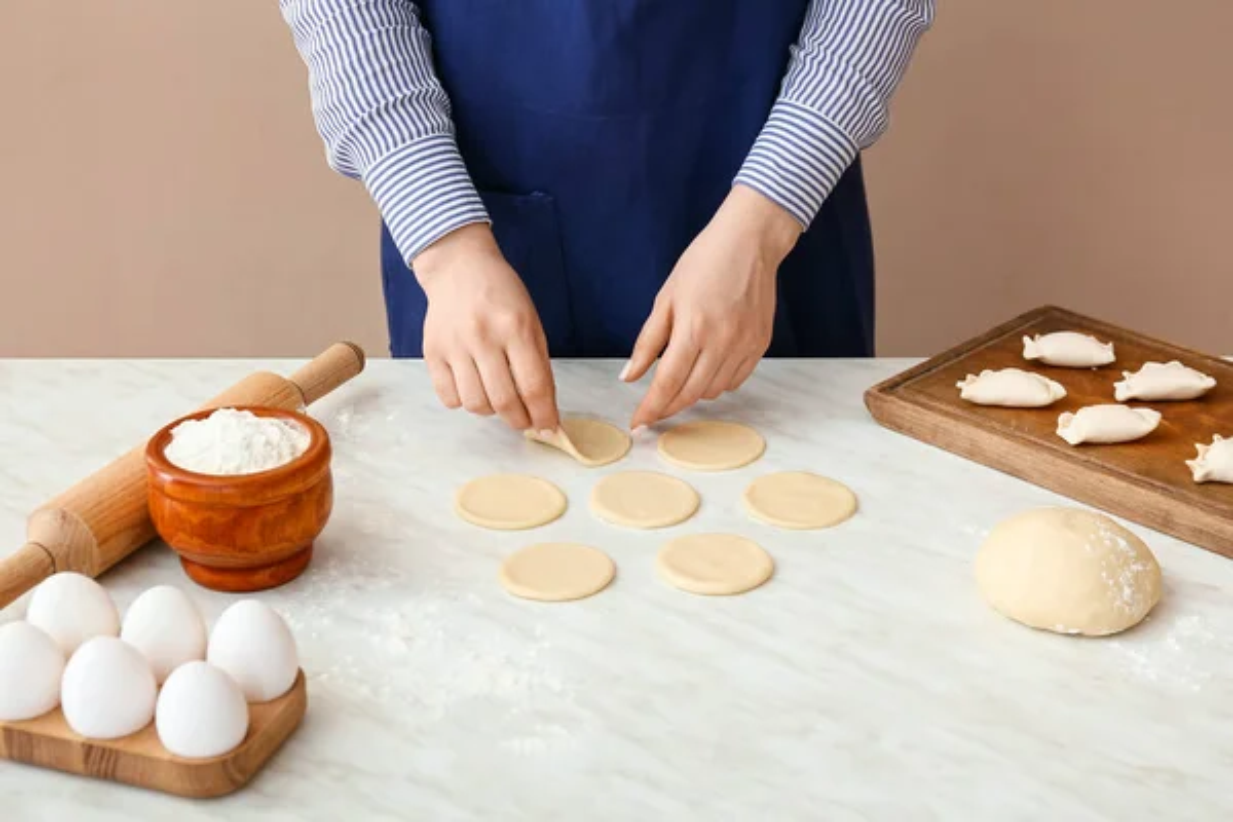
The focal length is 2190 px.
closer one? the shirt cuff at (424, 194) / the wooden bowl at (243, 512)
wooden bowl

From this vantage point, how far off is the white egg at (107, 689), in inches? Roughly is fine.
46

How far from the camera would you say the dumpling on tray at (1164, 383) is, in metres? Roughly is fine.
1.58

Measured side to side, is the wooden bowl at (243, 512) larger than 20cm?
No.

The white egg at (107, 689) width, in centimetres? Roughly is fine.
5

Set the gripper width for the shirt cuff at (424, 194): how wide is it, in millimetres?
74

